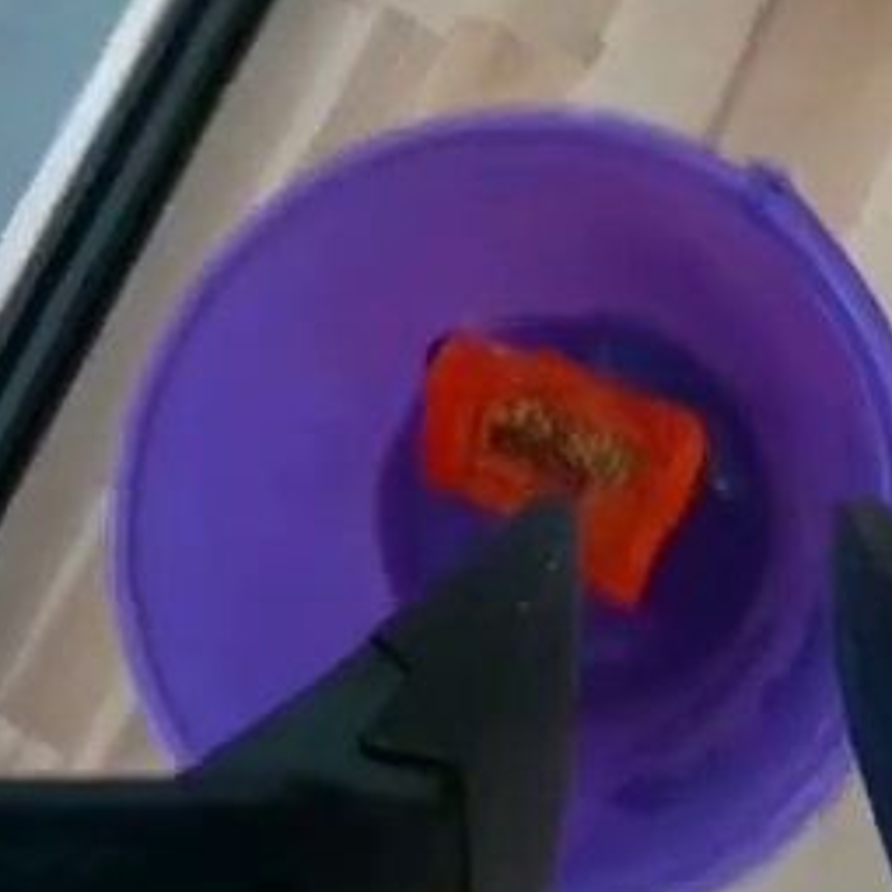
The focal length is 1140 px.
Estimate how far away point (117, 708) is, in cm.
31.6
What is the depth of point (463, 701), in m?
0.066
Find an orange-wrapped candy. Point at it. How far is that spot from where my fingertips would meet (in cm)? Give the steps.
Where the fingertips would meet: at (710, 545), depth ≈ 11.0 cm
Orange-wrapped candy: at (543, 428), depth ≈ 29.9 cm
Forward = object depth − fingertip depth = 29.9 − 11.0 = 18.9 cm
Right of the fingertips ≈ -2.6 cm
Down from the fingertips ≈ 0.2 cm
Straight-line distance = √(forward² + right² + down²) = √(18.9² + (-2.6)² + 0.2²) = 19.1 cm
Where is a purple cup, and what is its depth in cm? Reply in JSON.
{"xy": [550, 229], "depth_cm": 25.9}
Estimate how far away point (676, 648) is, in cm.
29.9
